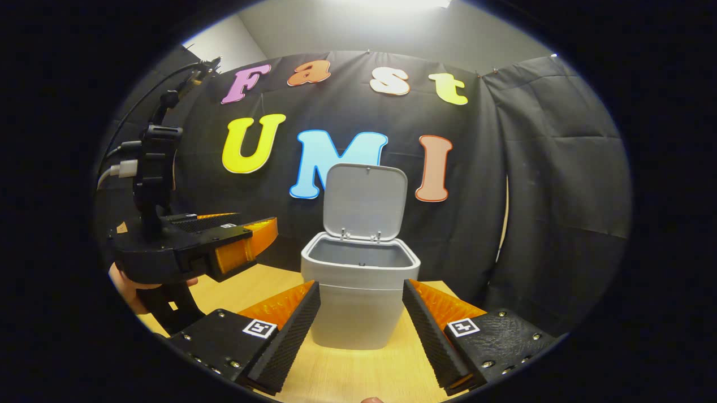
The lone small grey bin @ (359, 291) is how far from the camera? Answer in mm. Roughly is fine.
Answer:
roughly 257 millimeters
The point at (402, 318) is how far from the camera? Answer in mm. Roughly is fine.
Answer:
roughly 430 millimeters
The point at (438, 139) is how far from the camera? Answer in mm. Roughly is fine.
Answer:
roughly 646 millimeters
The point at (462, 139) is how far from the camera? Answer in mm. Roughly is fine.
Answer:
roughly 659 millimeters
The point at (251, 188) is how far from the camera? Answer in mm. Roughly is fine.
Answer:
roughly 642 millimeters
